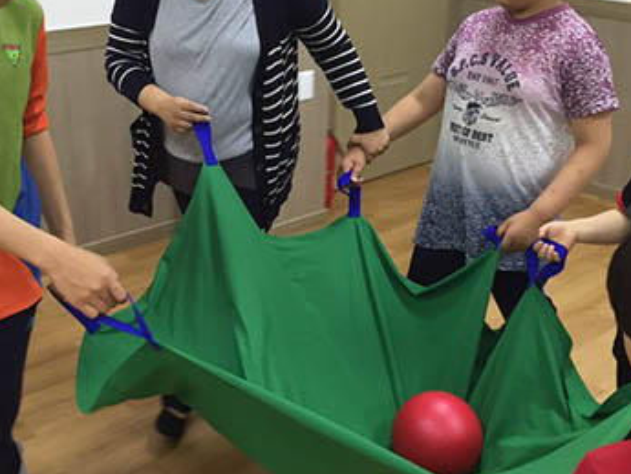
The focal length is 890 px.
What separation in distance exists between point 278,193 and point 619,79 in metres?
2.23

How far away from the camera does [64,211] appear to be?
1580 mm

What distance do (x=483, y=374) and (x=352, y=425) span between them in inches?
11.4

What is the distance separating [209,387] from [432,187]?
0.73 meters

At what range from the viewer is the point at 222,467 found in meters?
2.08

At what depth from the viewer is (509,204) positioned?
72.4 inches

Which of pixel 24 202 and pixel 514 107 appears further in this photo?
pixel 514 107

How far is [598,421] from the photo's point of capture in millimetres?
1620

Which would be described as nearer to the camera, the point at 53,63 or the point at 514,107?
the point at 514,107

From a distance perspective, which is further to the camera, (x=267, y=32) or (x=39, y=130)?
(x=267, y=32)

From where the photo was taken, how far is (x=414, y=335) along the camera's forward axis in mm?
1959

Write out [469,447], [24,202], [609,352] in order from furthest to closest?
[609,352] → [469,447] → [24,202]

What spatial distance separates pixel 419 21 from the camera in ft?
13.2

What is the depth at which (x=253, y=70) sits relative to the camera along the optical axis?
188 centimetres

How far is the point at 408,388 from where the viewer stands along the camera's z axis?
194cm

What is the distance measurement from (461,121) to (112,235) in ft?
5.66

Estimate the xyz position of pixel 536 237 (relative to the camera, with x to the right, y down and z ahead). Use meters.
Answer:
(0.43, 0.00, 1.76)

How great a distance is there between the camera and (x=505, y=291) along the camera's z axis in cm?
192

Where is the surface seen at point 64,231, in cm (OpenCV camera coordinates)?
(-45, -1, 156)

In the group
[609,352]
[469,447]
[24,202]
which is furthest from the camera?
[609,352]

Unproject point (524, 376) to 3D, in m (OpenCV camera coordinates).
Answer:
(0.40, 0.27, 1.74)

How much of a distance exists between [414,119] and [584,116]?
0.42m

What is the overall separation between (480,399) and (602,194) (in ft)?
7.52
